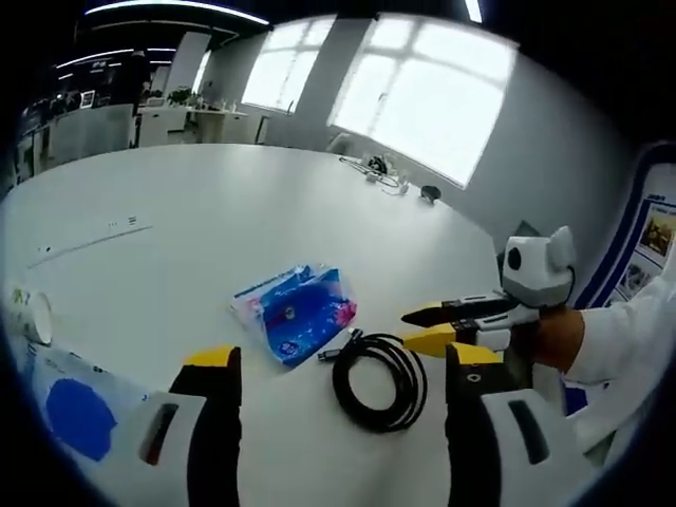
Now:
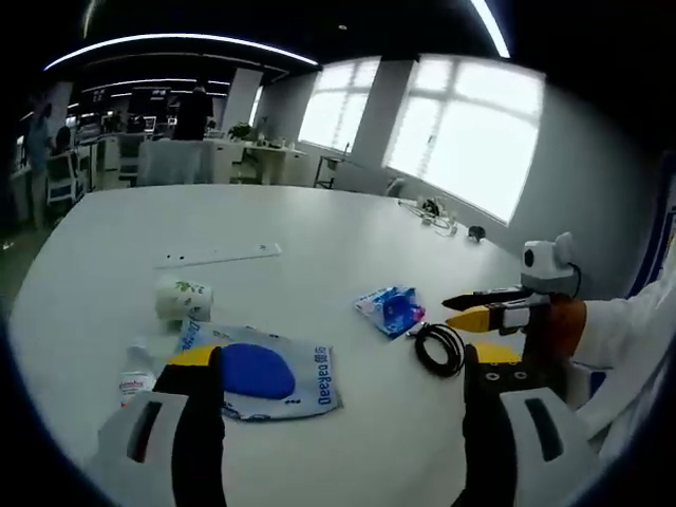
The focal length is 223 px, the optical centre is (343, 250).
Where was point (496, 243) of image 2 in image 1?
[453, 206]
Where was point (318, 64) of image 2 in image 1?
[269, 24]
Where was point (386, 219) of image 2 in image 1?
[322, 176]
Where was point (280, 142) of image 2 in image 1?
[220, 104]
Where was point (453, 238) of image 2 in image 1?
[403, 197]
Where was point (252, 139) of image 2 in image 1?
[192, 104]
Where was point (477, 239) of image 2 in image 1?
[431, 200]
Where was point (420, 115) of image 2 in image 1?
[373, 73]
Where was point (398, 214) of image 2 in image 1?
[338, 171]
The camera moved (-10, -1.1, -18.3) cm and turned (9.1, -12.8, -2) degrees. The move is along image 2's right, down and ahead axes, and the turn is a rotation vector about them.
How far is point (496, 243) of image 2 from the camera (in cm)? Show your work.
Match in image 1: (453, 206)
Lens distortion: too large to triangulate
Depth by eye ≈ 181.0 cm
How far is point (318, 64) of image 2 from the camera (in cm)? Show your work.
Match in image 1: (269, 24)
Lens distortion: too large to triangulate
Depth by eye ≈ 342.2 cm
